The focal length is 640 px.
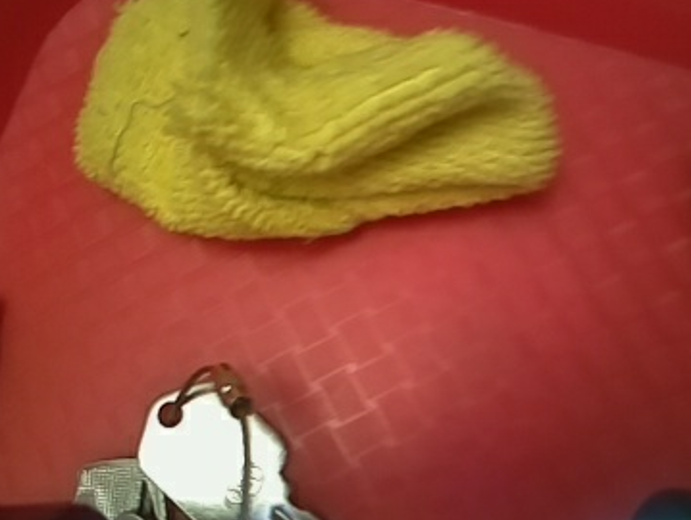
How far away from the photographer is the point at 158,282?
13.5cm

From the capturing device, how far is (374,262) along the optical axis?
131 millimetres

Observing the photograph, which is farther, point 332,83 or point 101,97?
point 101,97

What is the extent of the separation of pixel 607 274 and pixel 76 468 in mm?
115

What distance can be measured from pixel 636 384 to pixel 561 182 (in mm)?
43

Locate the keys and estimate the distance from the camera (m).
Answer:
(212, 517), 0.118 m

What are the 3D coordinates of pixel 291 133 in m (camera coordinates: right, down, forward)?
(-0.008, -0.019, 0.100)

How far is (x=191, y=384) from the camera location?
12.6 cm

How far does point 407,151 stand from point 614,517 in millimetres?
78

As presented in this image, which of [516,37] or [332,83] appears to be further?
[516,37]

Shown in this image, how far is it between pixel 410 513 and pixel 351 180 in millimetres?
64

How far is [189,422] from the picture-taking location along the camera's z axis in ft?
0.402

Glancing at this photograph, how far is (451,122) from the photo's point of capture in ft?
0.354

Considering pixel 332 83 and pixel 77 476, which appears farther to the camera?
pixel 77 476

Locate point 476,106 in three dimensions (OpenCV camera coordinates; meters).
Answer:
(0.021, -0.024, 0.103)

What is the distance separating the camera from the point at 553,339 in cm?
12.3

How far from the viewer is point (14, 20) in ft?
0.485

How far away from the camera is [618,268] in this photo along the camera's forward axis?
0.125m
